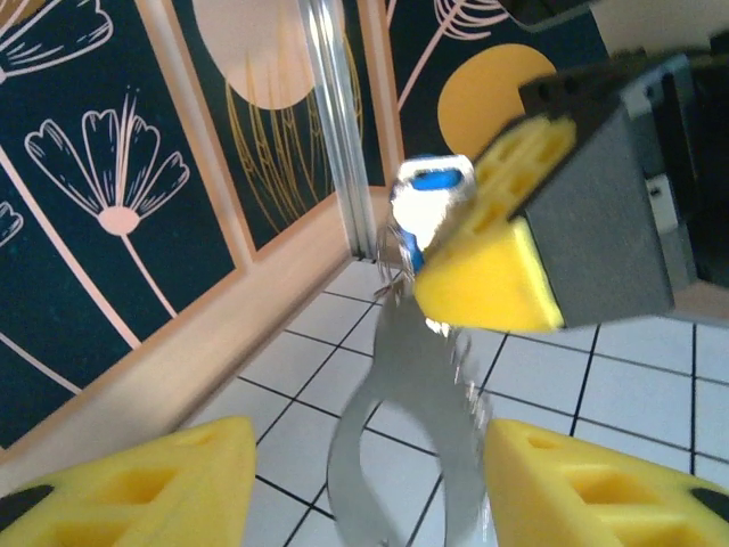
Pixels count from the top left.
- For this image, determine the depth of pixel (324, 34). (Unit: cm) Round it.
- Around 66 cm.
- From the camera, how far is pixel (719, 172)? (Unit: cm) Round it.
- I'd say 12 cm.
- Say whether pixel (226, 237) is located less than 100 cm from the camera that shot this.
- Yes.
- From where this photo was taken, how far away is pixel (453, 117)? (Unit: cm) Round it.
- About 65 cm.
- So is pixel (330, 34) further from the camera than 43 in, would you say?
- No.
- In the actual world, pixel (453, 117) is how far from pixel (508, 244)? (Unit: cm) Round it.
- I get 59 cm.
